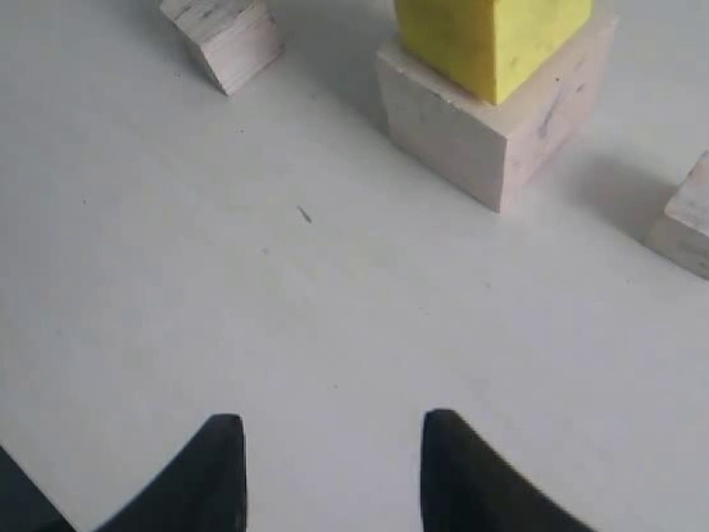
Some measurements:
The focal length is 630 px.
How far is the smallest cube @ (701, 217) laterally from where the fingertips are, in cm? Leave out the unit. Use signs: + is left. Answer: -17.2
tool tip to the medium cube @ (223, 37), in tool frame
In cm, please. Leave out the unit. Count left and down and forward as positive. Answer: 5.9, -7.8, 31.5
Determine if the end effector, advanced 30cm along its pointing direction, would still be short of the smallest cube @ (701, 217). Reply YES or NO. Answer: NO.
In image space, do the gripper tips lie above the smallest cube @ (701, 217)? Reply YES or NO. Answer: NO.
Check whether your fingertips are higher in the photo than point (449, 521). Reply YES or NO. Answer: YES.
